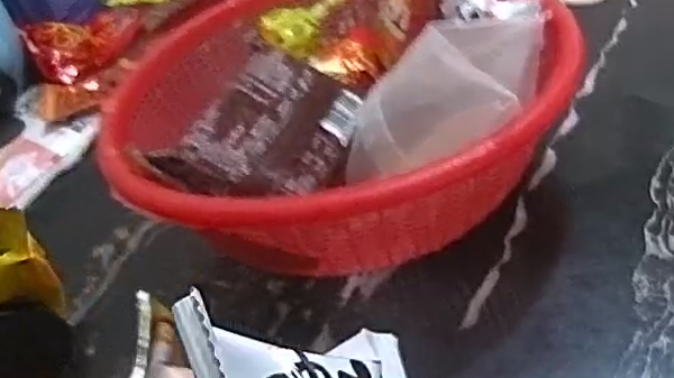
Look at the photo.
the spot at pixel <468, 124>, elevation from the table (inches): 2.1
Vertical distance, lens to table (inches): 6.9
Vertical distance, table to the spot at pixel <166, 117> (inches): 1.5
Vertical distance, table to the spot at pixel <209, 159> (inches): 2.3
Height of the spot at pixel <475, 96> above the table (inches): 2.3
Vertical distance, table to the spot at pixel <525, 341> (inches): 0.0
